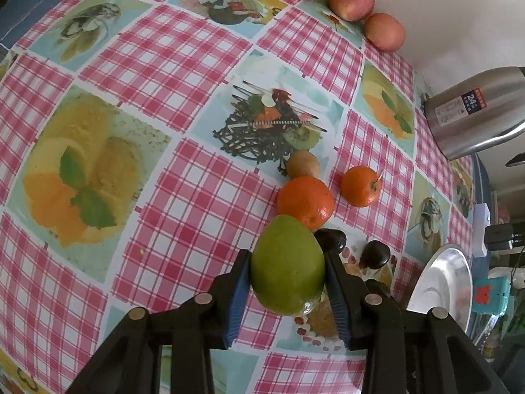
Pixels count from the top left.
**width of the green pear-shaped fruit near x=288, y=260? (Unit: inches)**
1.3 inches.

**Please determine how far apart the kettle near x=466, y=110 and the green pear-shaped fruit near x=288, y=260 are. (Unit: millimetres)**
363 millimetres.

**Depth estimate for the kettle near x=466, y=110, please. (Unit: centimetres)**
25.7 centimetres.

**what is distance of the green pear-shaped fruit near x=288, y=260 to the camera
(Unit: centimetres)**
9.7 centimetres.

